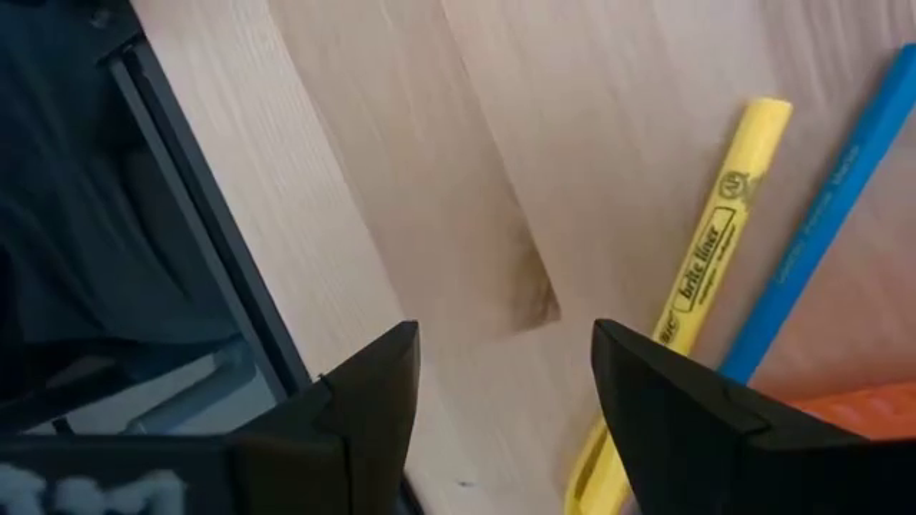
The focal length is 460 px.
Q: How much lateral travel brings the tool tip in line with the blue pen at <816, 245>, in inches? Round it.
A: Just about 3 inches right.
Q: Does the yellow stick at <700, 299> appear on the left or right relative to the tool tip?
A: Right, that's it.
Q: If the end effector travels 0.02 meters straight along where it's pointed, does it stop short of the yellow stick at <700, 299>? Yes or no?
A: no
